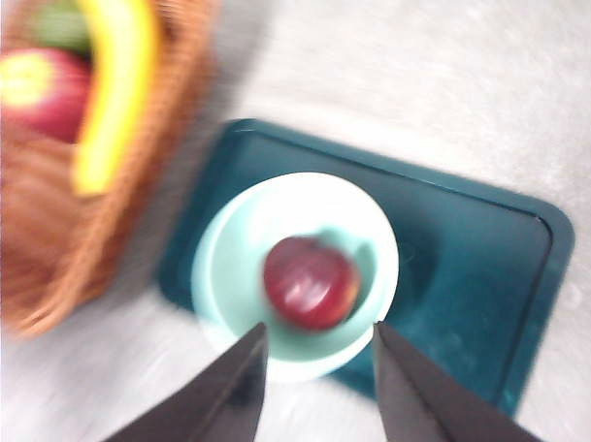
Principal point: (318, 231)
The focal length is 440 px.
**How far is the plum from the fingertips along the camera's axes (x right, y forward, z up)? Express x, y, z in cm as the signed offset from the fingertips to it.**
(-0.5, 12.8, 0.1)

